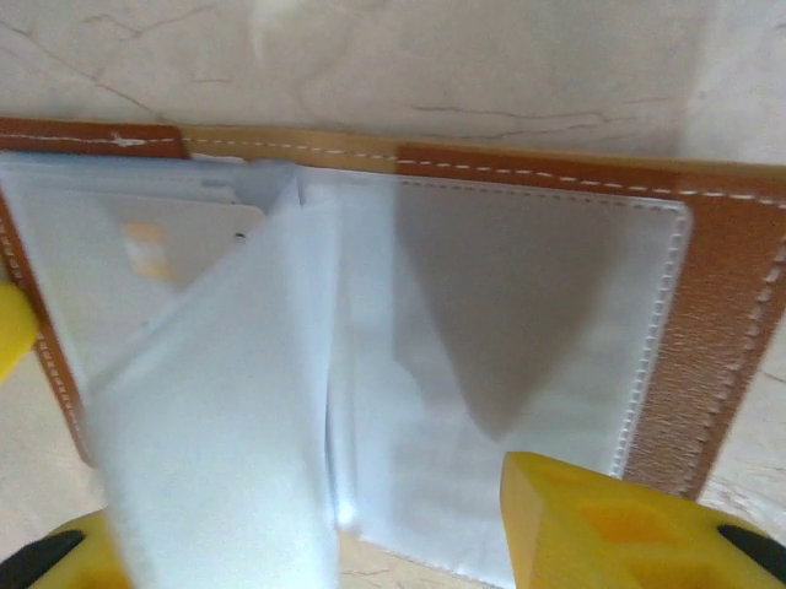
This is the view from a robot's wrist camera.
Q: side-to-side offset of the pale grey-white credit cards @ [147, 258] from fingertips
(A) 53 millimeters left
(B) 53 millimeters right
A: A
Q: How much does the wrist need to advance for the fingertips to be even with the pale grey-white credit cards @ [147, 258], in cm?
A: 2.8 centimeters
